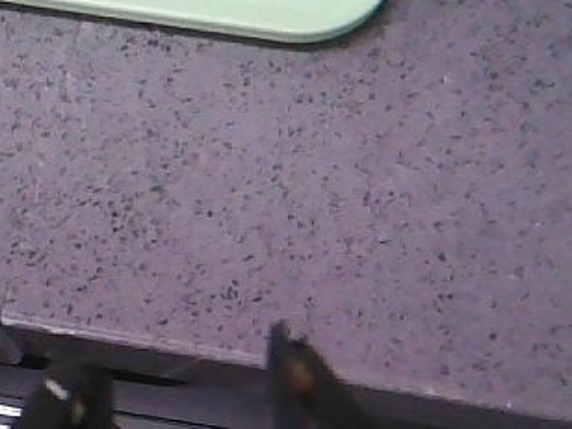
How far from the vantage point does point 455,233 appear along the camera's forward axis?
307 millimetres

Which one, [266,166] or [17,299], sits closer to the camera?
[17,299]

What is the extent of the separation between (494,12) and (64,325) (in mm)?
189

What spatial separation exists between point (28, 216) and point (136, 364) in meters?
0.061

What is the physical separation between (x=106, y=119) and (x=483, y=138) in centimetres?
12.9

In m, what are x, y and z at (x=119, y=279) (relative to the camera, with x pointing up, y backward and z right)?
(-0.021, -0.293, -0.054)

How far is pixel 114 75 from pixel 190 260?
76 mm

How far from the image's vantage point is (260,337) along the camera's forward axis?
0.289 meters

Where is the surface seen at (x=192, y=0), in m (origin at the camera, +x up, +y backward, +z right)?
(0.079, -0.332, -0.034)

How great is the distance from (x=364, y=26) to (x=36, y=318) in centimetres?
15.6

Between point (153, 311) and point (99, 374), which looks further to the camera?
point (153, 311)

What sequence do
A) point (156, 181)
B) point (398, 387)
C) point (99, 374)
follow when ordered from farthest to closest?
1. point (156, 181)
2. point (398, 387)
3. point (99, 374)

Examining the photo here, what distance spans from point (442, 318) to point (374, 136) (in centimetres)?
6.6

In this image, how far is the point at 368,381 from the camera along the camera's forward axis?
28.6 cm

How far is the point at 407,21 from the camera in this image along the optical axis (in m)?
0.338

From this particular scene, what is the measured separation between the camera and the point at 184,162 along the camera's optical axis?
311mm

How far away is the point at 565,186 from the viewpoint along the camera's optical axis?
12.40 inches

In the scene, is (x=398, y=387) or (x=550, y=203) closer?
(x=398, y=387)

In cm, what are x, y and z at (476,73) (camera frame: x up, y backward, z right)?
(5.0, -33.1, 6.6)

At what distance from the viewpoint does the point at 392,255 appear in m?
0.302

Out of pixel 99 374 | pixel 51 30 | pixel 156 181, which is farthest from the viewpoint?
pixel 51 30

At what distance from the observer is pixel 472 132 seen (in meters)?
0.321

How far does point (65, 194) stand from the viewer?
304 mm
